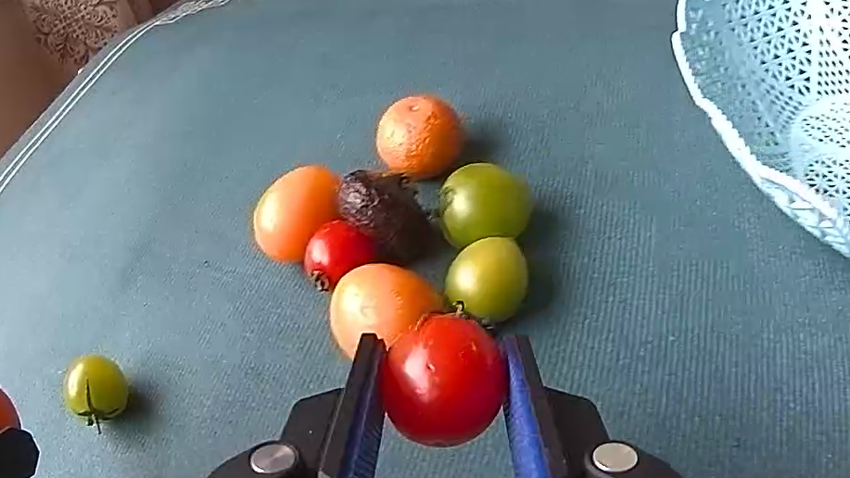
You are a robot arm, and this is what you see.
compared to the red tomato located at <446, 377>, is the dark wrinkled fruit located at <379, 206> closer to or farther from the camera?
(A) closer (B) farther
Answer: (B) farther
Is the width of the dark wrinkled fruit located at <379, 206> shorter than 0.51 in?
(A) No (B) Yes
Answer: (A) No
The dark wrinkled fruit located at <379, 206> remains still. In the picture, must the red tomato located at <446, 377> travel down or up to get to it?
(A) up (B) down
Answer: (A) up
